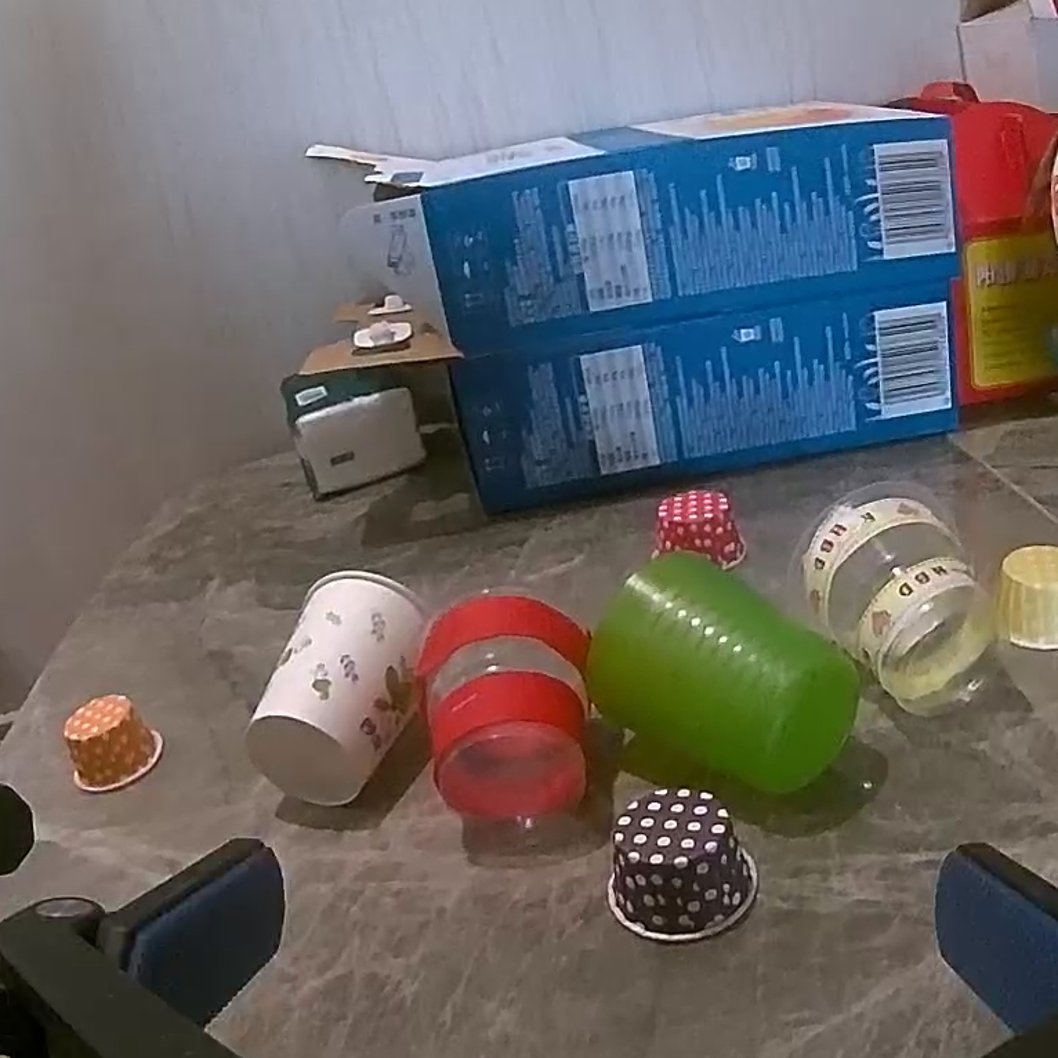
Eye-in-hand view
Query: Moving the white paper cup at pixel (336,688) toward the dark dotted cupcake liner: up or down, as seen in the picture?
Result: down
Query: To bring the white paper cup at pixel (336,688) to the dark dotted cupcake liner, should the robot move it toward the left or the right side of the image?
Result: right
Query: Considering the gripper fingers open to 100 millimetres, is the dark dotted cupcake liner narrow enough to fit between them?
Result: yes
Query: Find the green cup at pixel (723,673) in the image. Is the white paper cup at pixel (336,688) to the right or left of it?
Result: left
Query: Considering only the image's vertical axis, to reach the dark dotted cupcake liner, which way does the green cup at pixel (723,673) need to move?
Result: down
